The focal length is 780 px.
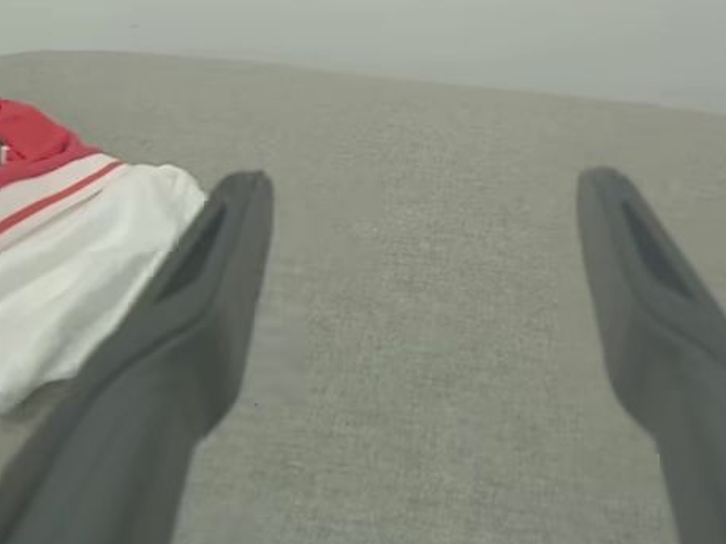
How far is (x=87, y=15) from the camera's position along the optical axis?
72.5 centimetres

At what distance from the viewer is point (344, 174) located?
1.242 ft

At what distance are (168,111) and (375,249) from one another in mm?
175

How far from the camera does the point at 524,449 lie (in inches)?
9.94

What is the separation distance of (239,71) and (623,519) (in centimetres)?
36.1

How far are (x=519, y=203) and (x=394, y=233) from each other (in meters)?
0.065

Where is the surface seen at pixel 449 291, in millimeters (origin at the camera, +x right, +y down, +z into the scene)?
(34, 8, 308)

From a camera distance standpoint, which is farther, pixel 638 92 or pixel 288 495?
pixel 638 92

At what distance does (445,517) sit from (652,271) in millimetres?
171

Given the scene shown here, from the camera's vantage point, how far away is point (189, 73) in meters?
0.489

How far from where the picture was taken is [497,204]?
35.9 centimetres

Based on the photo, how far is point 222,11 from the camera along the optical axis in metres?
0.696

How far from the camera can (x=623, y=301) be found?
8.2 centimetres

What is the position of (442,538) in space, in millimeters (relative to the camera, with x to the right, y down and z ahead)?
(23, 75, 233)

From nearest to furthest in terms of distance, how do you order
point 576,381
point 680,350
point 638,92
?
point 680,350, point 576,381, point 638,92

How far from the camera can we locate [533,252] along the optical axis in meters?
0.328

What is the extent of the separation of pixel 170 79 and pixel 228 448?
0.957 feet

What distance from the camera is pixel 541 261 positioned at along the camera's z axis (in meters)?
0.323

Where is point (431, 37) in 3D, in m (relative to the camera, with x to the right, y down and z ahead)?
(0.058, -0.208, 0.666)

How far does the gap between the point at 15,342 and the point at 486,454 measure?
153 millimetres

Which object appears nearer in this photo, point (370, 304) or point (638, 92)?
point (370, 304)

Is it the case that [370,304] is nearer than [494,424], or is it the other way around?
[494,424]

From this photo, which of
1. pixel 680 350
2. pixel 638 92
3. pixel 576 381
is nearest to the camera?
pixel 680 350
